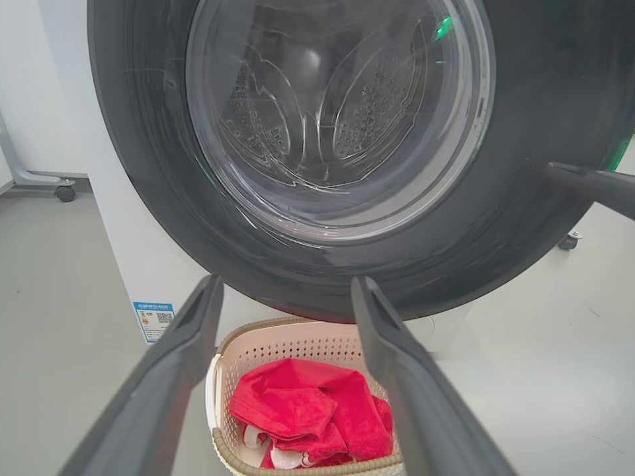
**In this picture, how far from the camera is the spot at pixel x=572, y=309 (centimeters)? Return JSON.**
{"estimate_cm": 84.0}

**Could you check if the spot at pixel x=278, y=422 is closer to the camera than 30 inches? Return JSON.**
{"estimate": true}

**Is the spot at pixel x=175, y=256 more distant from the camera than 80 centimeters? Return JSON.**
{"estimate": false}

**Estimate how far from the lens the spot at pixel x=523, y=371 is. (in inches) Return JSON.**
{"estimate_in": 26.1}

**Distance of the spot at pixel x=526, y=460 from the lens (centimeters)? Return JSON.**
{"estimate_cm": 51.5}

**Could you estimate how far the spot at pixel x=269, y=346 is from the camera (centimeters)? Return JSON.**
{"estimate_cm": 52.5}

